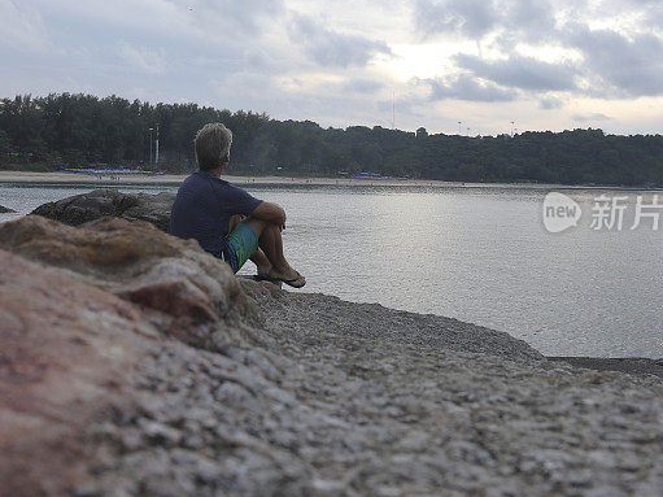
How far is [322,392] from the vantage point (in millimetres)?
2984

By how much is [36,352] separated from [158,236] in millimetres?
1774

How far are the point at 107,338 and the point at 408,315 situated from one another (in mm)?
5633

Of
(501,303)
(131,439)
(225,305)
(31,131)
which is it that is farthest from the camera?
(31,131)

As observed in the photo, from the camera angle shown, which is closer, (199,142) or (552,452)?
(552,452)

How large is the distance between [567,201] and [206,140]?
202 feet

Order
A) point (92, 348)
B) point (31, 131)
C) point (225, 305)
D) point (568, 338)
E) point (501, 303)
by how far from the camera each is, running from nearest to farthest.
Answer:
point (92, 348) < point (225, 305) < point (568, 338) < point (501, 303) < point (31, 131)

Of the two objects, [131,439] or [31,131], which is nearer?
[131,439]

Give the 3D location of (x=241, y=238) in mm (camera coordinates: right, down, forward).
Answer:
(-849, -101, 5658)

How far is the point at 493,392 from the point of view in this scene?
10.7ft

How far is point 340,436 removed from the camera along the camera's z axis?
8.13 feet

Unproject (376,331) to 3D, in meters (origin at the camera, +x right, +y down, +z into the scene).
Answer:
(0.45, 0.82, 6.09)

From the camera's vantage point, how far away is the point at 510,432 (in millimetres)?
2707

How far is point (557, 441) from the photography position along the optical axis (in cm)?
260

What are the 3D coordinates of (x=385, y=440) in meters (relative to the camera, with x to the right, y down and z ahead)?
(0.22, 0.78, 2.52)

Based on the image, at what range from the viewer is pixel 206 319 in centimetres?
311

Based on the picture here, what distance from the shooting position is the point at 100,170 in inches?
2929

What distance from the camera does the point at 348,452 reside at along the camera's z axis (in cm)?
236

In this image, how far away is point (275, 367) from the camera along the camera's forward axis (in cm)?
311

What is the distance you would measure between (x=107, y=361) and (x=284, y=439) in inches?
29.1

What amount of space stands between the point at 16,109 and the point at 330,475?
275ft

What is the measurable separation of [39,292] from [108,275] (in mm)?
779

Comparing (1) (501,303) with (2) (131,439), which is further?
(1) (501,303)
